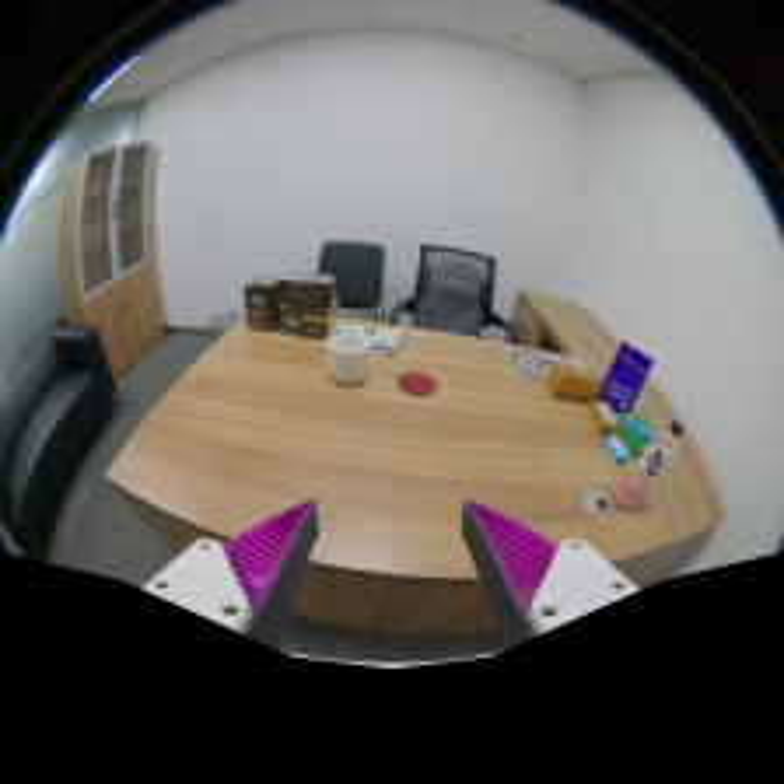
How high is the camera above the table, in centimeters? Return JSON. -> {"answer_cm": 41.0}
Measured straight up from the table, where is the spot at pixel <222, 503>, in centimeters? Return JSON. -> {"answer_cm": 0.0}
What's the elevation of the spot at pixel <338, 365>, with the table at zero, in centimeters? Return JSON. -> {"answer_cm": 5.6}
